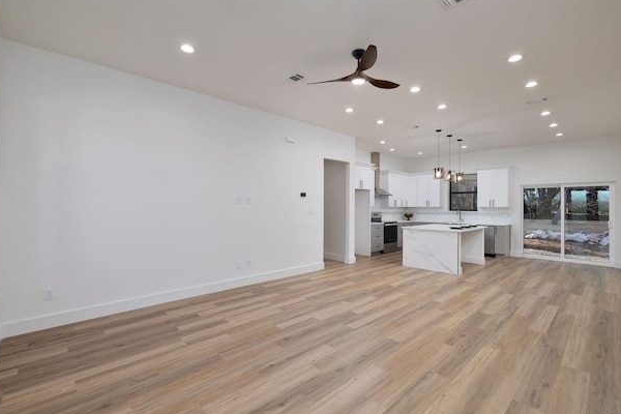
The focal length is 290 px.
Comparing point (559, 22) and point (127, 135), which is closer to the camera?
point (559, 22)

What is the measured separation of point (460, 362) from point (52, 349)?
12.1ft

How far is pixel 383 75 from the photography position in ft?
12.0

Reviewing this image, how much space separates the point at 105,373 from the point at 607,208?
951 centimetres

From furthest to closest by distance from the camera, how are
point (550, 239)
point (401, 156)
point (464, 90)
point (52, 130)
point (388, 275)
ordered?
point (401, 156)
point (550, 239)
point (388, 275)
point (464, 90)
point (52, 130)

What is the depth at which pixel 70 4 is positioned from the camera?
2515 mm

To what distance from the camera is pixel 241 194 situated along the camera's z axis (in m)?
4.86

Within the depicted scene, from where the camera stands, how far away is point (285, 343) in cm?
287

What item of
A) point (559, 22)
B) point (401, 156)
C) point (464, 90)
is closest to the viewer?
point (559, 22)

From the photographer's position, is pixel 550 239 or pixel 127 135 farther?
pixel 550 239

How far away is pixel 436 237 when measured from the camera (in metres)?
5.99

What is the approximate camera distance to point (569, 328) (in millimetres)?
3163

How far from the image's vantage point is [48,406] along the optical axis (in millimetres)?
2001

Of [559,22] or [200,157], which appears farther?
[200,157]

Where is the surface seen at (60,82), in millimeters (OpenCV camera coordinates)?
(-2781, -1388, 3349)

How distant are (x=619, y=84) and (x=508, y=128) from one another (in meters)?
2.23

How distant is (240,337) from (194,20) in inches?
120

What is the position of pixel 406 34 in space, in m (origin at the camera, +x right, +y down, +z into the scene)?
(0.92, -1.65, 2.81)

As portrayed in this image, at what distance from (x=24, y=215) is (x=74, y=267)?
718 mm

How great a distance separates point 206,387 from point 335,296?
2417 mm

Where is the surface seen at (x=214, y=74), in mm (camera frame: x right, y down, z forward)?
(-1197, -1666, 3728)

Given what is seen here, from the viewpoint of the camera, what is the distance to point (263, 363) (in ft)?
8.19

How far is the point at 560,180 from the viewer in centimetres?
707
